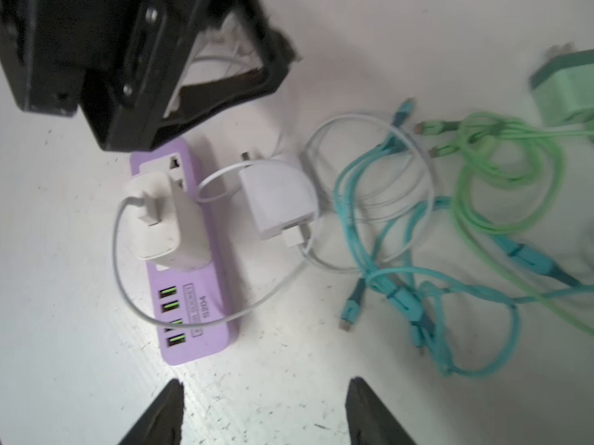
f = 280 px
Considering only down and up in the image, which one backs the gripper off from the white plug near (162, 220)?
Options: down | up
down
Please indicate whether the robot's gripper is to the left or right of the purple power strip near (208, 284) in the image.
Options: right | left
right
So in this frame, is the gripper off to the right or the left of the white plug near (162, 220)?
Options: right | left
right
